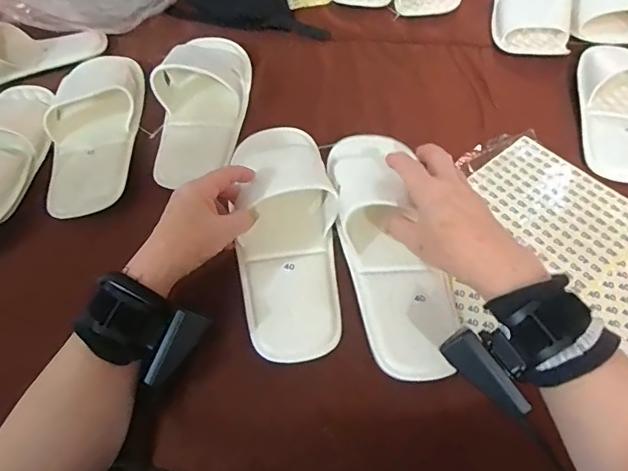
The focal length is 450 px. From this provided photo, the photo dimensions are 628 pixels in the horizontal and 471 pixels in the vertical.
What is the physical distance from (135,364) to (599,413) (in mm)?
338

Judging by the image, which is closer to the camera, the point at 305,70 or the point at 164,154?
the point at 164,154

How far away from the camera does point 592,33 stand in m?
0.644

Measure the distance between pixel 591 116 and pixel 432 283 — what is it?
1.074 ft

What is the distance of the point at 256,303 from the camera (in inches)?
16.76

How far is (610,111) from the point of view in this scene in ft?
1.830

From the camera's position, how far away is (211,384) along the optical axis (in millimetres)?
394

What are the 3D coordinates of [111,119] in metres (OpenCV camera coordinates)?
(-0.261, -0.150, 0.581)

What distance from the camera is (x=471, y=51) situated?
65.0 centimetres

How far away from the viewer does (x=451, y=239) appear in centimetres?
33.4

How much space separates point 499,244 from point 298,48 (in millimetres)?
475

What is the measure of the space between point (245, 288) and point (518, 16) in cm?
57.4

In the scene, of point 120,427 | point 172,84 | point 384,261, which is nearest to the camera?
point 120,427

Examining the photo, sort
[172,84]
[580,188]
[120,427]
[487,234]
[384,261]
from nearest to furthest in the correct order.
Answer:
[487,234], [120,427], [384,261], [580,188], [172,84]

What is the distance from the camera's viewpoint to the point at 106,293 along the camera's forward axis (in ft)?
1.205

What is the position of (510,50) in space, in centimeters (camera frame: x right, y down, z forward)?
(28.0, -26.4, 64.0)

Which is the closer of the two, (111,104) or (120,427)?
(120,427)

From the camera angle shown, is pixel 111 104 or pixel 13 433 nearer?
pixel 13 433

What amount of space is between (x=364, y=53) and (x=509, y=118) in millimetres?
224

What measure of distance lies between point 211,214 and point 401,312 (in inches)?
7.68

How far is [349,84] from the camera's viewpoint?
0.618 m

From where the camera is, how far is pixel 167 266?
37.3cm

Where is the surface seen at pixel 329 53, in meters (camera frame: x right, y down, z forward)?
(0.023, -0.267, 0.661)
